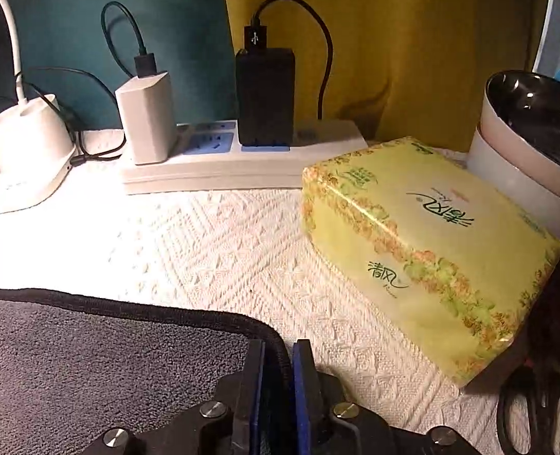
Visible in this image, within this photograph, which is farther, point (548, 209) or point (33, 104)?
point (33, 104)

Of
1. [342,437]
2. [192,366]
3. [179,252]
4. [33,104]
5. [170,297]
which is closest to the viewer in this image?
[342,437]

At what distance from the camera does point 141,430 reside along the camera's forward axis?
93 mm

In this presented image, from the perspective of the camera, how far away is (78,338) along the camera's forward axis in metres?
0.121

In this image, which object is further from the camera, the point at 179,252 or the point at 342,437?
the point at 179,252

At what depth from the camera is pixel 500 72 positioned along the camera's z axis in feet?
0.543

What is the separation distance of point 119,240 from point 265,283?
101 mm

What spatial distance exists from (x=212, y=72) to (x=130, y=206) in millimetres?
141

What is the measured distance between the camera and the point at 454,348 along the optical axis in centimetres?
10.8

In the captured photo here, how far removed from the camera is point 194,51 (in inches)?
9.40

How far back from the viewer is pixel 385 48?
0.209 meters

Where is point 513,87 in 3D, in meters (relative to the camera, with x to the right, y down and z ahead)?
(0.160, -0.103, 0.161)

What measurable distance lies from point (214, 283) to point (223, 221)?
0.162 feet

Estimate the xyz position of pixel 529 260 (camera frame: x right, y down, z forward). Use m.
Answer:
(0.110, 0.011, 0.107)

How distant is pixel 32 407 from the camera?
90mm

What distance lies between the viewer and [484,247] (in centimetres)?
11.3

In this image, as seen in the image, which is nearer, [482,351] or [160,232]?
[482,351]

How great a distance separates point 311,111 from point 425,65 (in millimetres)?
109

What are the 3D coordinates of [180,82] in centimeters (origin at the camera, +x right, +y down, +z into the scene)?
(-8.8, -13.3, 25.5)

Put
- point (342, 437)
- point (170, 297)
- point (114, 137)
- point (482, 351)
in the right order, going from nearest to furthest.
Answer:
point (342, 437), point (482, 351), point (170, 297), point (114, 137)

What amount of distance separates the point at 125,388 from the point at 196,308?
55mm

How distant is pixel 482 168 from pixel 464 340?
0.377ft

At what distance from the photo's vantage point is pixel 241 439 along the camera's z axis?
63 mm
